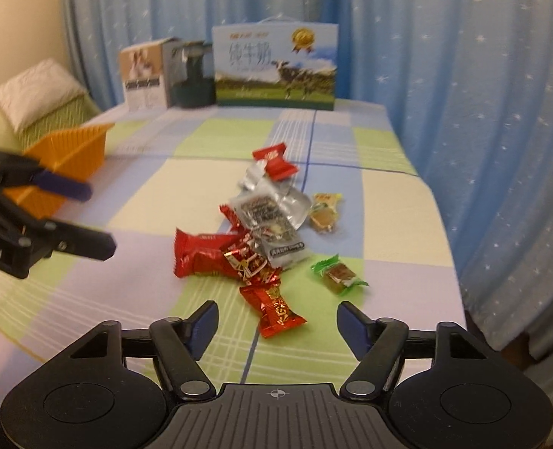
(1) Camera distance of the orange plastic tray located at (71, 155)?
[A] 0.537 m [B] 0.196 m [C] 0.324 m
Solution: C
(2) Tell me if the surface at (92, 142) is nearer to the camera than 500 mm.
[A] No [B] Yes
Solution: B
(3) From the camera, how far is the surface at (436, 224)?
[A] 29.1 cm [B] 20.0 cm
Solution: A
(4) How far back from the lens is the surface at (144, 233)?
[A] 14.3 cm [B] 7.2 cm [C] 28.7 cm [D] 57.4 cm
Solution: C
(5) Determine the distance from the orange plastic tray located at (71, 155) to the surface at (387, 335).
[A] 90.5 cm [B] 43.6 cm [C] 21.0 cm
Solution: B
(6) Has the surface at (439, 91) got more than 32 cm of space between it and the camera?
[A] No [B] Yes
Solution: B
